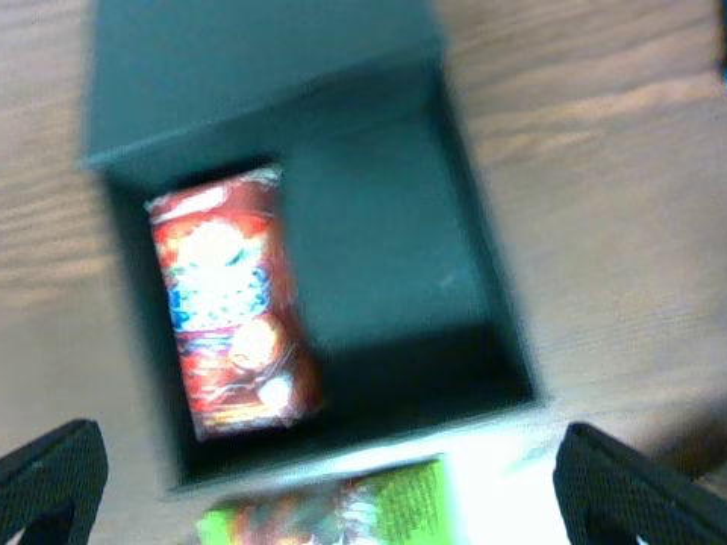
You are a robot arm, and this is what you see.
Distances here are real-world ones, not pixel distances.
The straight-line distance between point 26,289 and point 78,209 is 7.0 centimetres.
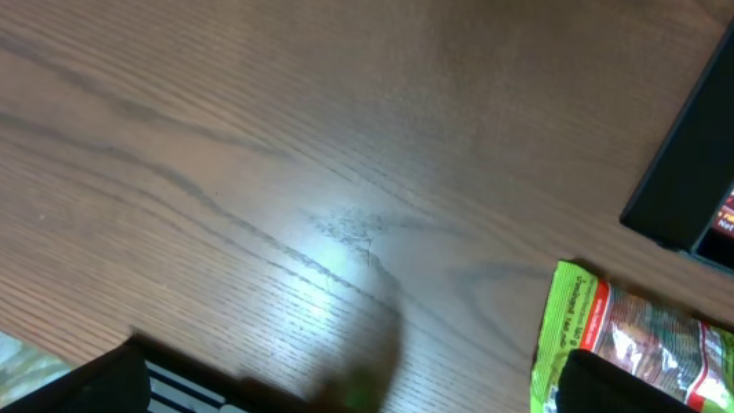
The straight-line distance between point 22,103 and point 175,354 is 24.9 centimetres.
